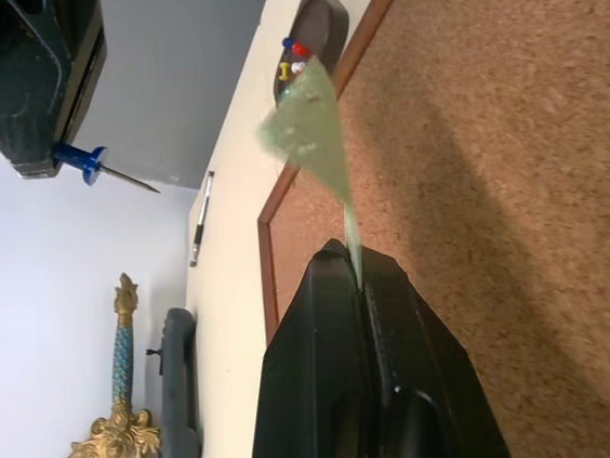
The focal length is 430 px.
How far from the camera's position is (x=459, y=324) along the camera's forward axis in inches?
4.79

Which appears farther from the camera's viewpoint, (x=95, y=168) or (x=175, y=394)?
(x=175, y=394)

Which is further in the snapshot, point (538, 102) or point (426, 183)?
point (426, 183)

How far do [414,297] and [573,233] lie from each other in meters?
0.046

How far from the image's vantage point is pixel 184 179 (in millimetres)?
836

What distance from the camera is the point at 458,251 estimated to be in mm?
127

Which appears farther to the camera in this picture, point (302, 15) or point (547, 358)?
point (302, 15)

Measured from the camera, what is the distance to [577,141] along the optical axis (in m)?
0.097

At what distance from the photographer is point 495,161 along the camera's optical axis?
11.9 centimetres

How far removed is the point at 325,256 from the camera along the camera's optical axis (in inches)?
3.40

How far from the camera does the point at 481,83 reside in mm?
129

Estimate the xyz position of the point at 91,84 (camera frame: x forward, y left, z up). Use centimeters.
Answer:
(9.0, 4.5, 3.0)

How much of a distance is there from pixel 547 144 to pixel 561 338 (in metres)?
0.047

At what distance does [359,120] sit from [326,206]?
0.154 feet

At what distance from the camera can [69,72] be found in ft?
0.253

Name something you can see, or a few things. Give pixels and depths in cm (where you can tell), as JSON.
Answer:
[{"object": "dark maroon tray", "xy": [315, 24], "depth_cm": 28.5}, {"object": "pale green note", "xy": [313, 122]}, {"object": "blue pushpin", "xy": [80, 161], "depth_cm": 8.4}]

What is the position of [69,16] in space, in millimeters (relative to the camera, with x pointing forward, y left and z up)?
(78, 44, 40)

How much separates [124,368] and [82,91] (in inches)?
21.47
